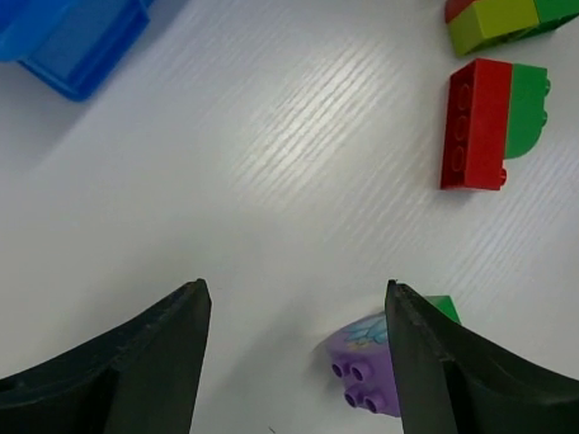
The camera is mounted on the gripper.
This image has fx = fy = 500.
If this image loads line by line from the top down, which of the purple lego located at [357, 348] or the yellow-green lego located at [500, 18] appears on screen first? The yellow-green lego
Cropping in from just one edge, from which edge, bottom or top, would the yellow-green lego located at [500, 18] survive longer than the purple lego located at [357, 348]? Bottom
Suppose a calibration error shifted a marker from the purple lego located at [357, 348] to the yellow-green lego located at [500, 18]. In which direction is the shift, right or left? Right
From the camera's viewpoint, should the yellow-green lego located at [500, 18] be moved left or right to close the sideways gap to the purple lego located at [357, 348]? Left
